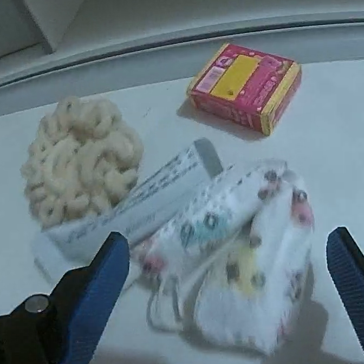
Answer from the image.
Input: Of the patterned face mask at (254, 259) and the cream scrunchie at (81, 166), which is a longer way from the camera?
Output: The cream scrunchie, by depth.
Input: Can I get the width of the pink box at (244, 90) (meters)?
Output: My estimate is 0.052m.
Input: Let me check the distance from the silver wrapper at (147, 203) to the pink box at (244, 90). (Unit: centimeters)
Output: About 7.7cm.
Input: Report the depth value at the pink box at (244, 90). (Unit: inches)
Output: 6.8in.
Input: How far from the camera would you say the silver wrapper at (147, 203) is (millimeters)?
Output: Around 154mm.
